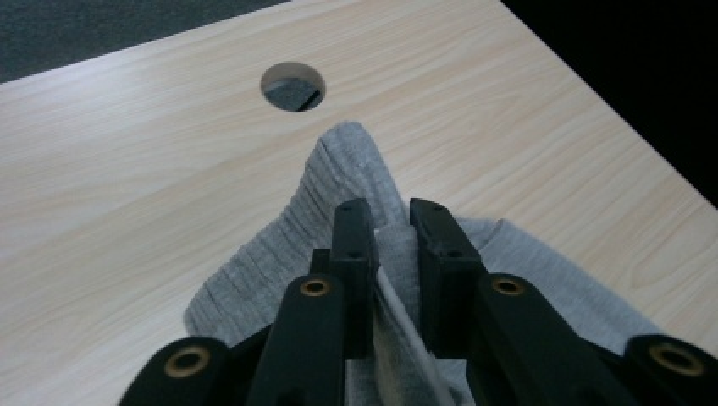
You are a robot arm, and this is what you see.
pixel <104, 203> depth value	221 mm.
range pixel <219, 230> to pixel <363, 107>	144 mm.
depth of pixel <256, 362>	67 mm.
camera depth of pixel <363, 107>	291 mm.
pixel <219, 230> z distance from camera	228 mm.
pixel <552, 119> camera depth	328 mm.
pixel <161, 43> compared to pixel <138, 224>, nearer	Pixel <138, 224>.
